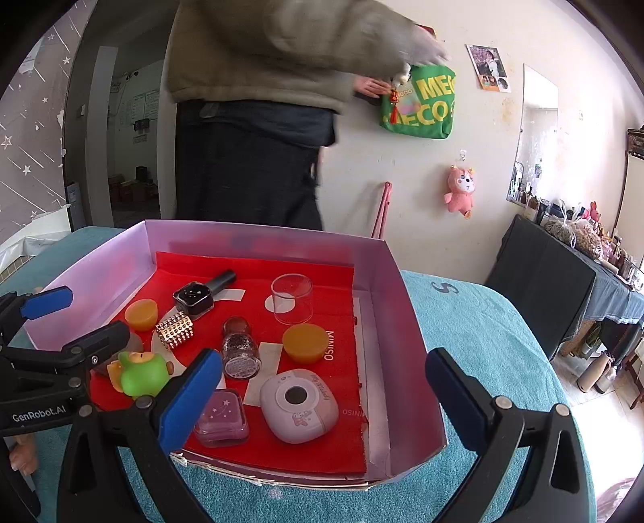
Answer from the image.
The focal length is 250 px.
the spot at (x=434, y=155) observed depth (centimeters): 96.9
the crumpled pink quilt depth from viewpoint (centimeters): not in the image
viewer distance to the spot at (x=232, y=425) (centimeters): 11.9
distance from camera to the pink case seen at (x=221, y=419) (centimeters): 12.0
